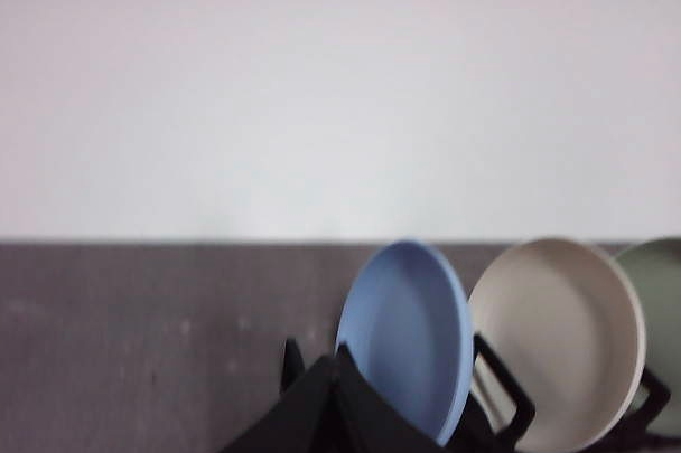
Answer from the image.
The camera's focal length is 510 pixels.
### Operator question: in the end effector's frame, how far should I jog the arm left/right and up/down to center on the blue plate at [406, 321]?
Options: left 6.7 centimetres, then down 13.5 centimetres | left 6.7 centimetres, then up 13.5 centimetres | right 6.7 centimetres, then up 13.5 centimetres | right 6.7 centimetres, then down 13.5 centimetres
right 6.7 centimetres, then down 13.5 centimetres

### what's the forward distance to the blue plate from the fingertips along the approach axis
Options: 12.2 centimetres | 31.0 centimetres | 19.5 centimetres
31.0 centimetres

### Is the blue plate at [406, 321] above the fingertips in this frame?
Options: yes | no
yes

